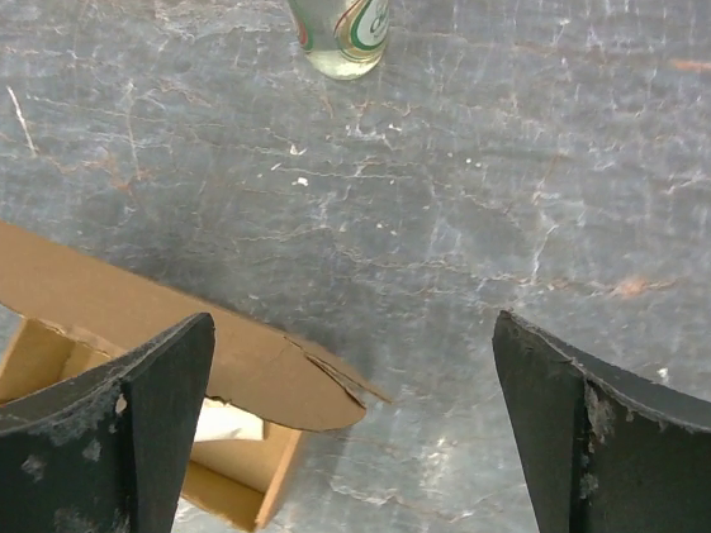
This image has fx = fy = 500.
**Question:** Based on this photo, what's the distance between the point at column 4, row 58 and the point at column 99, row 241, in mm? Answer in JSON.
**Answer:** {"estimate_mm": 184}

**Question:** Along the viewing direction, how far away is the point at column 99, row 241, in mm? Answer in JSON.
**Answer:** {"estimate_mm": 357}

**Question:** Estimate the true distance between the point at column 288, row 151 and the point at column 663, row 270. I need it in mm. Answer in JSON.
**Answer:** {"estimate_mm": 267}

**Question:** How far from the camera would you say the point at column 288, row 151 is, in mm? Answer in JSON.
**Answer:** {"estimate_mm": 359}

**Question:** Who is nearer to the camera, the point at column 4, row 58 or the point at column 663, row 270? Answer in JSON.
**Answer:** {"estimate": "point at column 663, row 270"}

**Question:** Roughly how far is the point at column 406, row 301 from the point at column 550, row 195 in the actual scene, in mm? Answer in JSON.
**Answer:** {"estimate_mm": 123}

